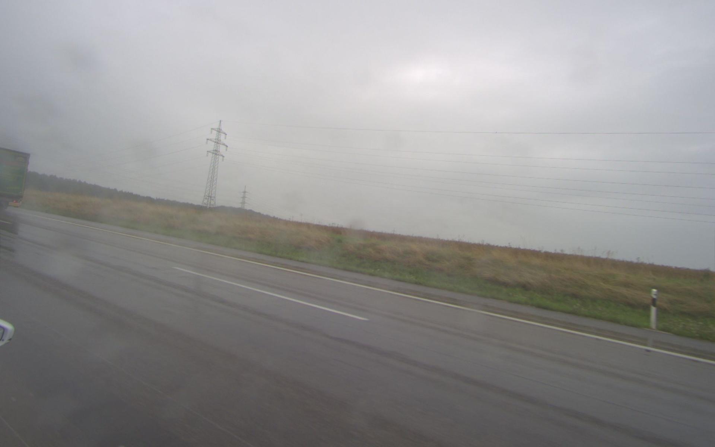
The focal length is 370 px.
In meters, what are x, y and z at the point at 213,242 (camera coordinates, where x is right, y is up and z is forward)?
(-8.29, -0.50, 20.94)

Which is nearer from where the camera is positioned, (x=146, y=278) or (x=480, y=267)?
(x=146, y=278)

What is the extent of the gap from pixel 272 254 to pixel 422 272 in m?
7.52

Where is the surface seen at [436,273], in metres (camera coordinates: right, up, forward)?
(3.49, -1.74, 16.67)

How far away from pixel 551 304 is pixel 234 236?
62.5 ft

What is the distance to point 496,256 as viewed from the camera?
57.3 ft

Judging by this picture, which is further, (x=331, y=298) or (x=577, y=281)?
(x=577, y=281)

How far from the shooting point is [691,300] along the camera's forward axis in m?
13.0

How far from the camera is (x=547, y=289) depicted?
14748 mm

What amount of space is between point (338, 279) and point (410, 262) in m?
7.04

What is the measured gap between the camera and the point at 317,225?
29.6m

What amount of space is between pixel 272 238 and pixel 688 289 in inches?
795

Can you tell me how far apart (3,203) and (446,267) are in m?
27.1

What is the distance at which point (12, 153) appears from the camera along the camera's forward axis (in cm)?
2302

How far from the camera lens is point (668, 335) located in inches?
376

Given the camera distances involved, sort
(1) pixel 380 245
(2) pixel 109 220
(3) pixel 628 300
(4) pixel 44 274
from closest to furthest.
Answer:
(4) pixel 44 274 → (3) pixel 628 300 → (1) pixel 380 245 → (2) pixel 109 220

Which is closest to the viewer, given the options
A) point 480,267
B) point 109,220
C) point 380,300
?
point 380,300

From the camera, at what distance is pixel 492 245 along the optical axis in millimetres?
22510

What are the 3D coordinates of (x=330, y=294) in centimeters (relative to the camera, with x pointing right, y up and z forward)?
(-68, -139, 872)

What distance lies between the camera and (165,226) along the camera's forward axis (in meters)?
28.0

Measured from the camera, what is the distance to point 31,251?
24.0 metres

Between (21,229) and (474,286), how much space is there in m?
28.0

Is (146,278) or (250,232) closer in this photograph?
(146,278)
